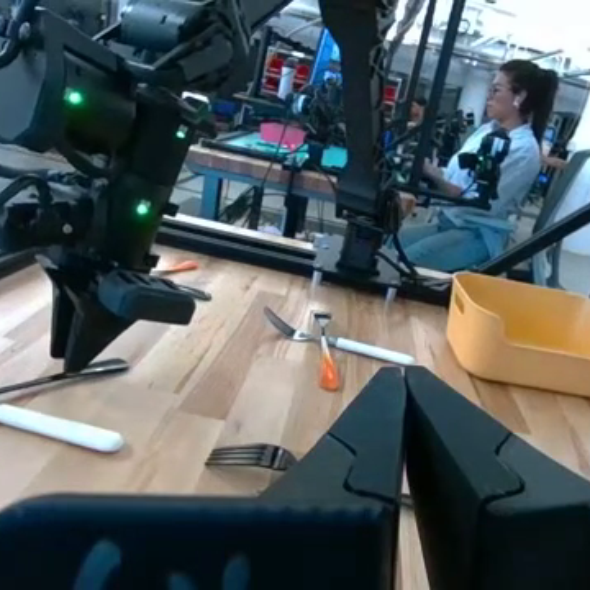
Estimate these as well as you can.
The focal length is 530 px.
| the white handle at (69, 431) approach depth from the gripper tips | 7.9 inches |
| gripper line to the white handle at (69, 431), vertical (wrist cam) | down 5.7 inches |
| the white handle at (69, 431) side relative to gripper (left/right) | left |
